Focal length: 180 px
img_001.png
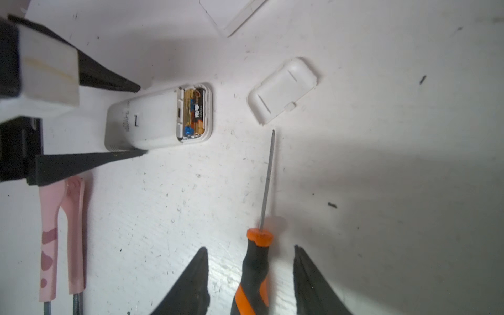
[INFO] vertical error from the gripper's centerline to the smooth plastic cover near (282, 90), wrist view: Up 6.6 cm
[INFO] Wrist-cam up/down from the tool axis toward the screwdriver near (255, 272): Down
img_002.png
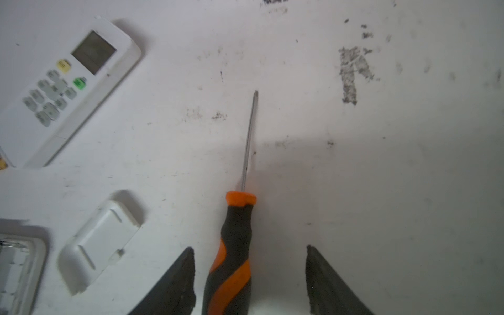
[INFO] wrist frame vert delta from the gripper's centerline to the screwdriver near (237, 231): Up 0.4 cm
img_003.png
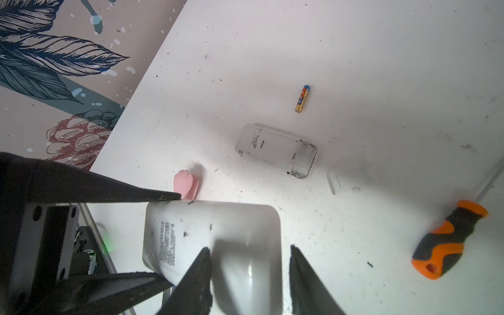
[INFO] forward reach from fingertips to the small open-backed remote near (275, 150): 18.2 cm
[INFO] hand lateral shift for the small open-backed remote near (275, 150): Right 3.9 cm
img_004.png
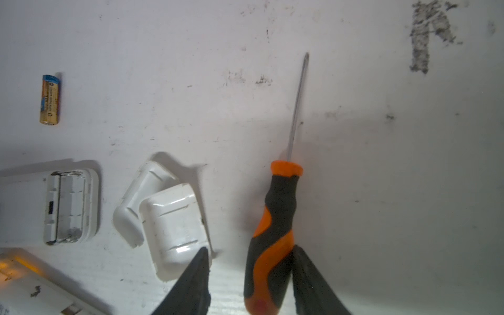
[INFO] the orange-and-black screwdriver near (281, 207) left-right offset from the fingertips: Right 1.8 cm
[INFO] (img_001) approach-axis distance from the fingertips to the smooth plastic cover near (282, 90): 9.4 cm
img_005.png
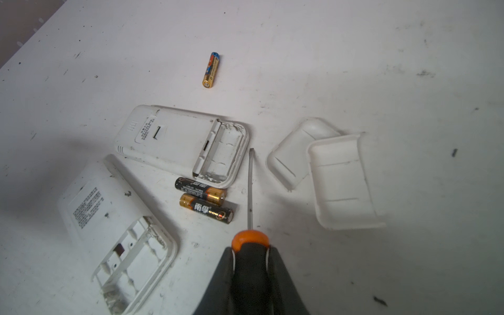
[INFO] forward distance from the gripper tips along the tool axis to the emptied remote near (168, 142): 8.1 cm
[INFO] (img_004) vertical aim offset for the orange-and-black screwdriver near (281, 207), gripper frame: Up 1.7 cm
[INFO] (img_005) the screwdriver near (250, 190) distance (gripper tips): 4.9 cm
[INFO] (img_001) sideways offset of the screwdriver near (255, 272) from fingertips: Right 0.4 cm
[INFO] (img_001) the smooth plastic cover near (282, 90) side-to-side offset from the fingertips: Right 2.8 cm
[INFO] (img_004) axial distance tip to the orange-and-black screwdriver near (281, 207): 1.5 cm
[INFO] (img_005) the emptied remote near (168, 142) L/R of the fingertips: Left
